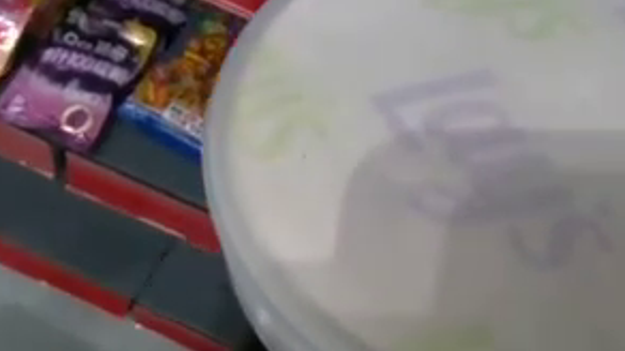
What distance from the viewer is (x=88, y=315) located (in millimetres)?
1205

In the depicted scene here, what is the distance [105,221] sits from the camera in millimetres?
1169

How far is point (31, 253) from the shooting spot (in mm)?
1153

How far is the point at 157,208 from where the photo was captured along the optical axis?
2.497ft

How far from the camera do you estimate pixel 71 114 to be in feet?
2.551

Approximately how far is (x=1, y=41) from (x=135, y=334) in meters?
0.551

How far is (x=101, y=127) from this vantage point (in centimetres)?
77.4

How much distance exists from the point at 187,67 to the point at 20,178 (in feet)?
1.786

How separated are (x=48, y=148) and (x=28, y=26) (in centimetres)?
13.7

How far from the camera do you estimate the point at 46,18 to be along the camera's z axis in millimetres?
829

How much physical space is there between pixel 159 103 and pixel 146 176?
75 millimetres

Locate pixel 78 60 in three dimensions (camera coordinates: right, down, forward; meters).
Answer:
(-0.242, -0.118, 0.807)

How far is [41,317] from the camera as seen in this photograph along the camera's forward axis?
3.951 ft

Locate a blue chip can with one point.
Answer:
(566, 182)

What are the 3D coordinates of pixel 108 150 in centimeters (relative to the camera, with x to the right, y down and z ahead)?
(-20.5, -2.3, 77.2)
